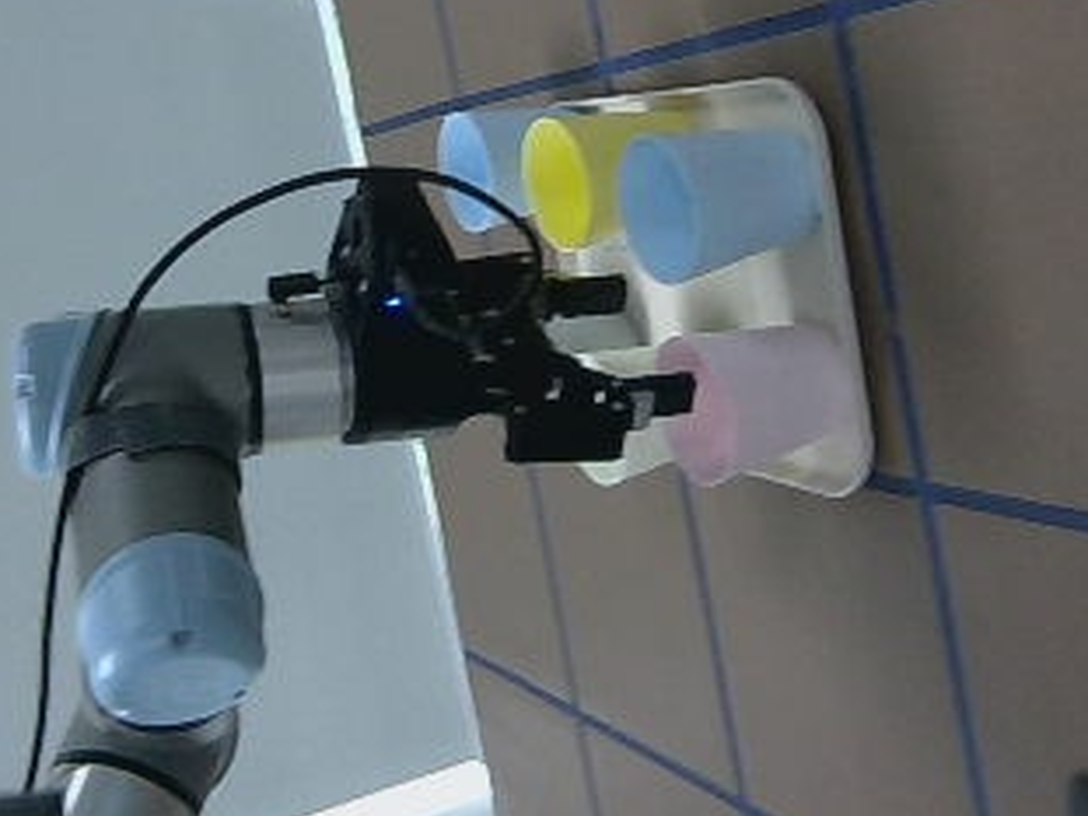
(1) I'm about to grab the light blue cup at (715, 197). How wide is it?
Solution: about 7 cm
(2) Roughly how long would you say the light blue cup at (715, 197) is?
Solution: about 10 cm
